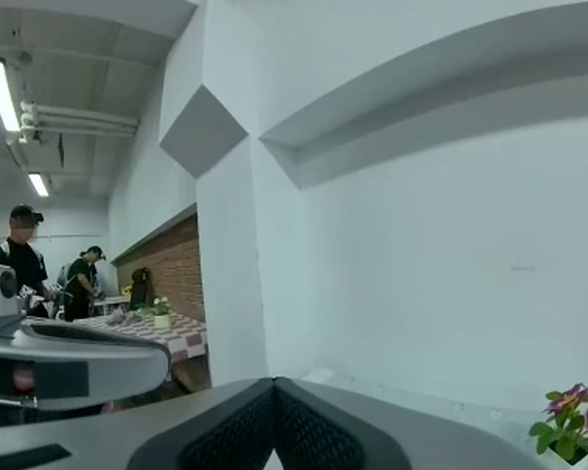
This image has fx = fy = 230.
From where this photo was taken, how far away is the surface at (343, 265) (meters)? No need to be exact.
0.67
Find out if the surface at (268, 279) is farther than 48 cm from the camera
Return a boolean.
true
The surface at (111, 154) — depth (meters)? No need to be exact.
2.97
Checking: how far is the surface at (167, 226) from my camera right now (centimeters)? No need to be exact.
158
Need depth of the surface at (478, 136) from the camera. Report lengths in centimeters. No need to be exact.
44
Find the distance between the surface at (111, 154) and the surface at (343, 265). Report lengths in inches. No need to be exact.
157
